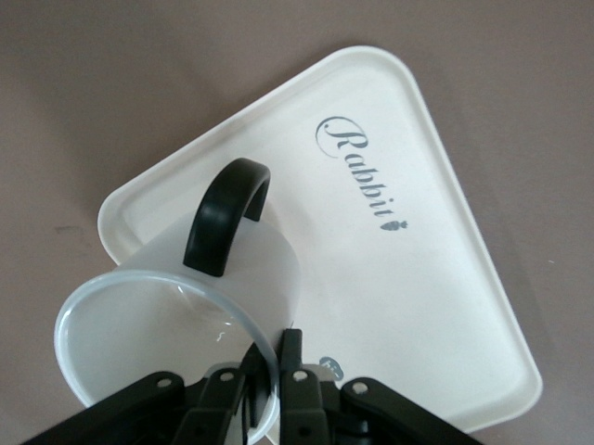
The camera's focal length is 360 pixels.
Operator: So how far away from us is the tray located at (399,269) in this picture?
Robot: 249 millimeters
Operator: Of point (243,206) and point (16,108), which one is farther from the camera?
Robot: point (16,108)
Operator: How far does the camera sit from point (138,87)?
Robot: 213 millimeters
